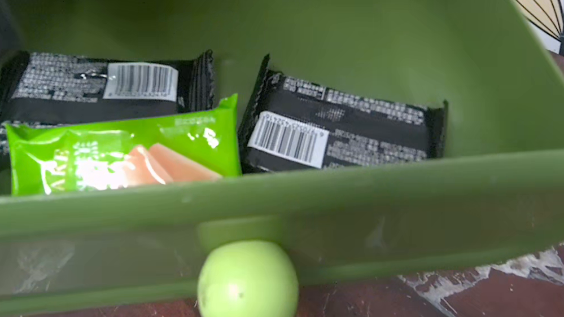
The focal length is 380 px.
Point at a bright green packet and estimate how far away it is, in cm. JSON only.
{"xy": [74, 157], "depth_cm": 11.5}
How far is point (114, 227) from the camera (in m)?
0.071
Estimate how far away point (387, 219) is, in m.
0.082
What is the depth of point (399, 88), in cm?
16.5
